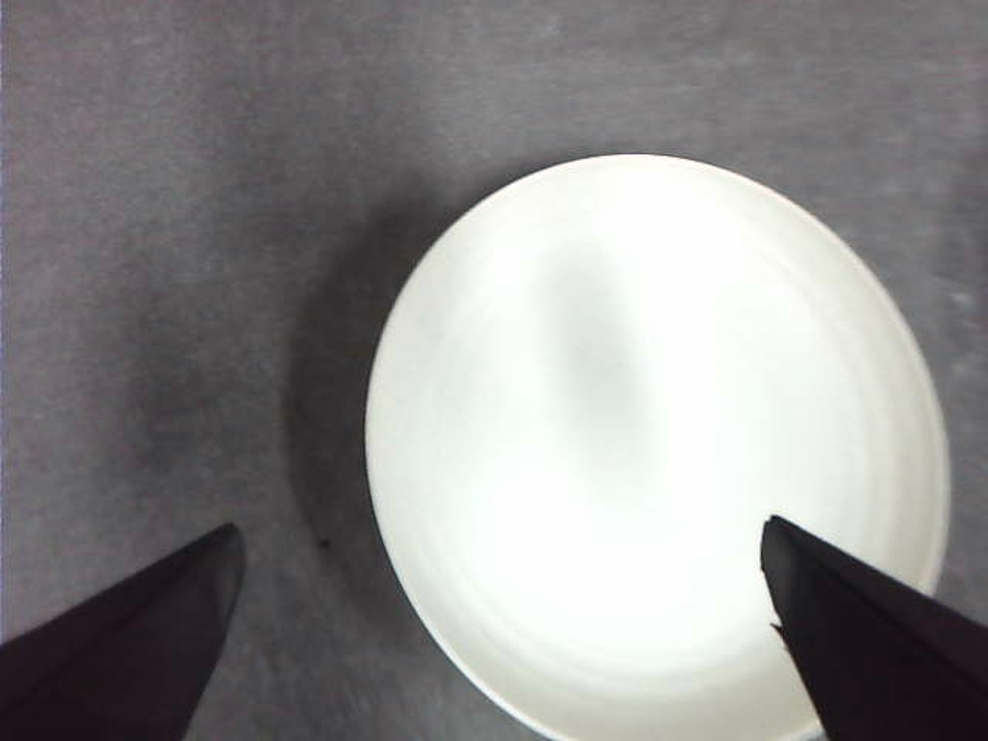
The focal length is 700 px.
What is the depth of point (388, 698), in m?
0.227
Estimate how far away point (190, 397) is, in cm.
23.7
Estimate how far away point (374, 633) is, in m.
0.231
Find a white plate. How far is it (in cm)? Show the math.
Pixel: (656, 448)
Edges: (366, 447), (947, 447)
Span in the image = 947 - 366 = 581 px
Actual span ≈ 20.6 cm
Distance = focal length * actual span / span in the image = 700 * 20.6 / 581 = 24.8 cm
